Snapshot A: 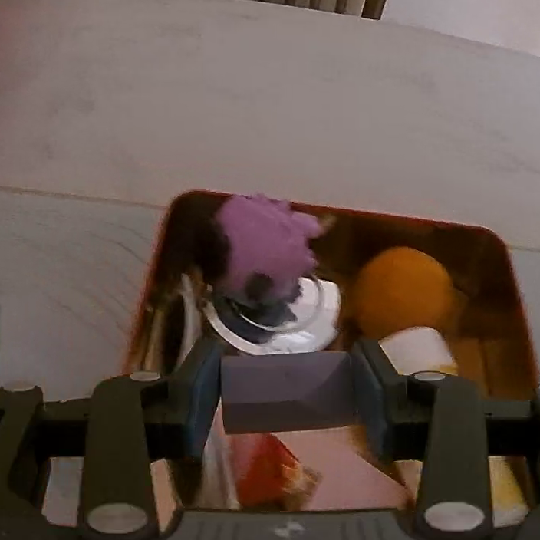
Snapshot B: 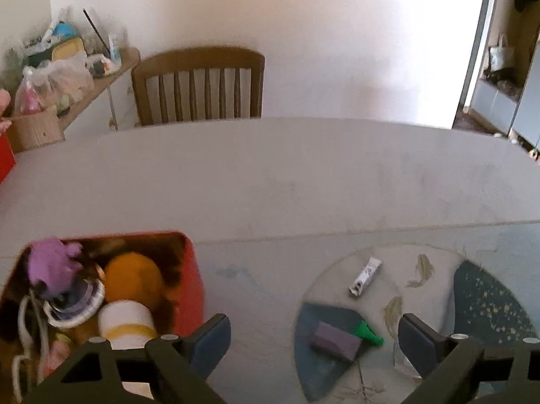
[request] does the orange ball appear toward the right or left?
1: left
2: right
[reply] 1
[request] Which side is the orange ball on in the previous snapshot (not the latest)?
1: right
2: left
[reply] 1
